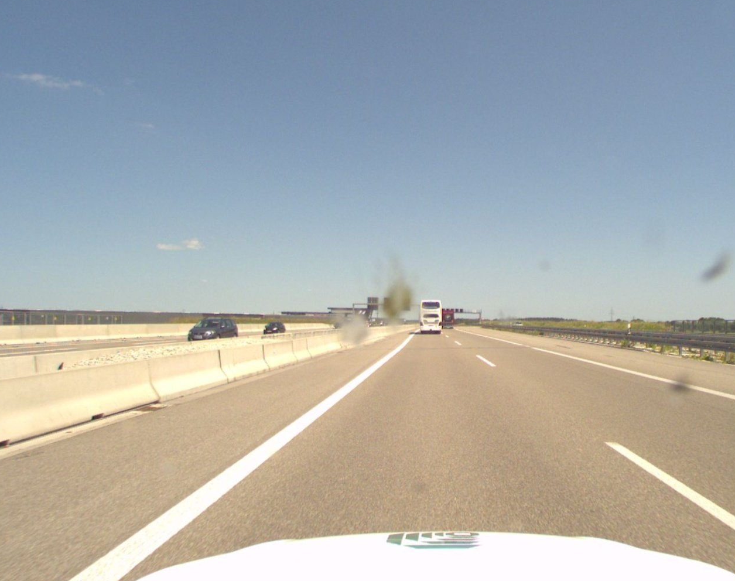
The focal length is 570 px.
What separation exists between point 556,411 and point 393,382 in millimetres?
5695

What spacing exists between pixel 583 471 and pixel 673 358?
18562mm

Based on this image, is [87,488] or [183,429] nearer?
[87,488]

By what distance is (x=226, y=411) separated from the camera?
33.4 feet

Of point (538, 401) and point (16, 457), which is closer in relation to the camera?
point (16, 457)

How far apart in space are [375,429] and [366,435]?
1.69 feet

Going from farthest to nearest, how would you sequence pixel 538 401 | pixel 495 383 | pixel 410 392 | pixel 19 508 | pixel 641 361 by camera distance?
pixel 641 361 > pixel 495 383 > pixel 410 392 > pixel 538 401 > pixel 19 508

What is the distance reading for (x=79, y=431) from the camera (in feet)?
28.4

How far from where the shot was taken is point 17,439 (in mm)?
7650

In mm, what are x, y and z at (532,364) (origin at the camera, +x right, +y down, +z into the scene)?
(5743, 2535, 19031)

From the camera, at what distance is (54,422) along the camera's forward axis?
27.6ft

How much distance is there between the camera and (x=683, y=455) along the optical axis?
5.94 m

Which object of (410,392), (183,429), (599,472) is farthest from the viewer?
(410,392)

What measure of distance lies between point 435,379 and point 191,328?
50.5 m

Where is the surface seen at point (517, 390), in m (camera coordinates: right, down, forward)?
(3.34, 2.17, 12.13)

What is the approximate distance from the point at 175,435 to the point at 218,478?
104 inches

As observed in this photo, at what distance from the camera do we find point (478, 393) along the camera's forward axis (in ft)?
38.6

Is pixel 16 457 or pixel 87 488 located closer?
pixel 87 488

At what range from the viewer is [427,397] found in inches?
449

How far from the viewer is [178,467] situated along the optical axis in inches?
247

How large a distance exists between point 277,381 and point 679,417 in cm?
1001

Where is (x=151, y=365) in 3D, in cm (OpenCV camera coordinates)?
(-413, 147, 1153)

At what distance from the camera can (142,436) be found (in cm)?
804
